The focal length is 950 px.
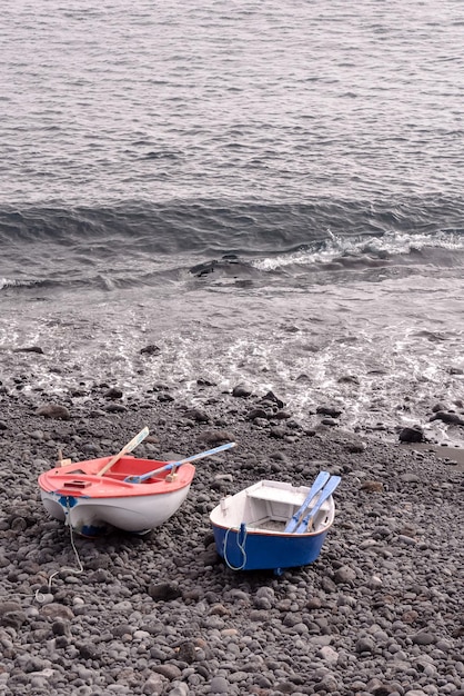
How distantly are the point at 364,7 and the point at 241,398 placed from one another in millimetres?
57138

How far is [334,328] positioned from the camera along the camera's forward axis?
74.8ft

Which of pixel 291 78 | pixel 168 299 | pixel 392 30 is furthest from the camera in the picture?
pixel 392 30

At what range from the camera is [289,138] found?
40.0 m

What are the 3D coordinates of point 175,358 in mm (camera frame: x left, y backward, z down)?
(1227, -20703, 231)

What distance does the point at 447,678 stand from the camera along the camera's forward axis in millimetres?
10148

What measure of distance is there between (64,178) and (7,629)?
85.9 ft

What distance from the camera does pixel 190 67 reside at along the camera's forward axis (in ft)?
170

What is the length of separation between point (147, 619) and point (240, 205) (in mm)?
23082

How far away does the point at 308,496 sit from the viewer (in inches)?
522

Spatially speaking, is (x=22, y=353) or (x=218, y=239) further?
(x=218, y=239)

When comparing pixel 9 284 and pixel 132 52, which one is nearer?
pixel 9 284

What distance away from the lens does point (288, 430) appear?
17047mm

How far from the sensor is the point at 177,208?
32.1m

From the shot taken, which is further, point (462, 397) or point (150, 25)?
point (150, 25)

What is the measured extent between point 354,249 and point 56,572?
1971cm

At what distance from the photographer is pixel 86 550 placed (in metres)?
12.4

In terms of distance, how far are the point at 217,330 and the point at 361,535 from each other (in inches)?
393

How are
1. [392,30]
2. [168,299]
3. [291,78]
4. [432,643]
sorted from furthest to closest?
[392,30] → [291,78] → [168,299] → [432,643]

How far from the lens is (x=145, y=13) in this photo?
6606 centimetres

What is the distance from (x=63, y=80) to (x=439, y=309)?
101 feet

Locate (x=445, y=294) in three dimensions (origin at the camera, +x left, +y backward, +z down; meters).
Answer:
(-5.84, -25.84, -1.47)

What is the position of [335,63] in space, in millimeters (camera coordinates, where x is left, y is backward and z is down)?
(-5848, -53312, -15981)
